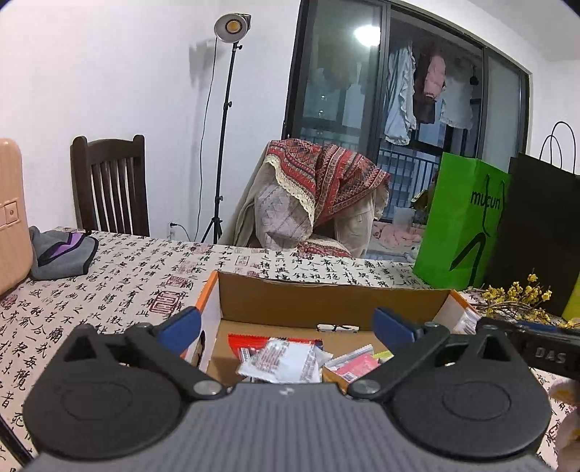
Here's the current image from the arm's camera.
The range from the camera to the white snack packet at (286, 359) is one hundred ninety-seven millimetres.
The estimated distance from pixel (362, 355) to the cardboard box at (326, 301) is eighty-seven millimetres.
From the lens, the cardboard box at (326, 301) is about three hundred twenty-eight millimetres away.
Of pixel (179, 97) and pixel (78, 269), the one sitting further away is pixel (179, 97).
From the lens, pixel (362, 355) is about two hundred sixty-one millimetres away.
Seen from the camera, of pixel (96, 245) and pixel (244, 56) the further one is pixel (244, 56).
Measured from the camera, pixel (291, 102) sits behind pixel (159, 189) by four hundred thirty-four millimetres.
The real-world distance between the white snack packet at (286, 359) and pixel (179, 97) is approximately one thousand four hundred ninety-three millimetres.
